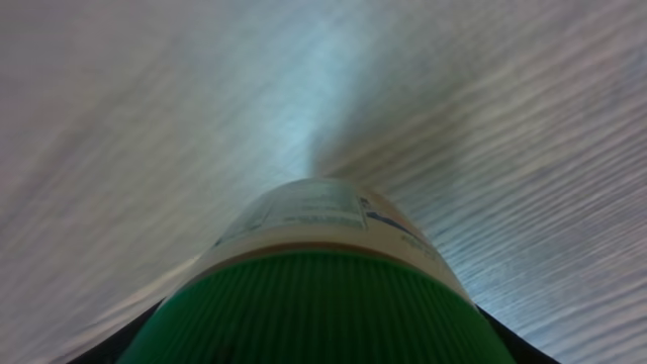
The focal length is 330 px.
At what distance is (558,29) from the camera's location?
17.5 centimetres

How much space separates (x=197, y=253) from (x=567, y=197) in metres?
0.241

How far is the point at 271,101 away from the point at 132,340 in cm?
16.0

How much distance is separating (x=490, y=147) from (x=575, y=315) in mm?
129

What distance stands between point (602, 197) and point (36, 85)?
14.29 inches

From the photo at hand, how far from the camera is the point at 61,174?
22.7cm

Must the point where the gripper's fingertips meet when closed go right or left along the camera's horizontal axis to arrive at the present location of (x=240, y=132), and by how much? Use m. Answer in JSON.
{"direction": "left", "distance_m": 0.051}

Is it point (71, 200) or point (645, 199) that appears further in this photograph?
point (71, 200)

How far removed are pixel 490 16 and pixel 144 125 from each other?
0.218m

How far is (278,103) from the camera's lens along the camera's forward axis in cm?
20.0

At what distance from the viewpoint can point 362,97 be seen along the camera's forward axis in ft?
0.638

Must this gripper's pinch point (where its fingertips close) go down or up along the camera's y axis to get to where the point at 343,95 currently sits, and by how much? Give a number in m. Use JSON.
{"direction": "up", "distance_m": 0.086}

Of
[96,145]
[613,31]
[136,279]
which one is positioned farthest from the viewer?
[136,279]

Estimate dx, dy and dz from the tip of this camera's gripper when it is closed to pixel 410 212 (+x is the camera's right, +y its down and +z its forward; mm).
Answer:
(58, -15, 113)

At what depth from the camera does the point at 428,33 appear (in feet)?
0.599

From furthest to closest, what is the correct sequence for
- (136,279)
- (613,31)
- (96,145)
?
1. (136,279)
2. (96,145)
3. (613,31)

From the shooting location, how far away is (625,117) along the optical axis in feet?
0.597

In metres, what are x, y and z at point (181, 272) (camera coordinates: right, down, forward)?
(-0.100, 0.066, 0.235)

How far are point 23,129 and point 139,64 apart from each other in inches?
3.91

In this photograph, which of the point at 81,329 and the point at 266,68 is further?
the point at 81,329

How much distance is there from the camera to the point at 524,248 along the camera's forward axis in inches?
8.08

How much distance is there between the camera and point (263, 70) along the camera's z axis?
0.197 m

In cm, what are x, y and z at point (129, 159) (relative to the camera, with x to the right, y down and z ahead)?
(-12.8, -1.5, 21.9)

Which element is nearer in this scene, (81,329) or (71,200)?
(71,200)

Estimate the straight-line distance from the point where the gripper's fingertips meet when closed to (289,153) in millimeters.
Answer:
125

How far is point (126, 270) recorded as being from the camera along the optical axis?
240mm

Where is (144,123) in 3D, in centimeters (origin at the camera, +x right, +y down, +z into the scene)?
(-11.5, -3.7, 21.2)
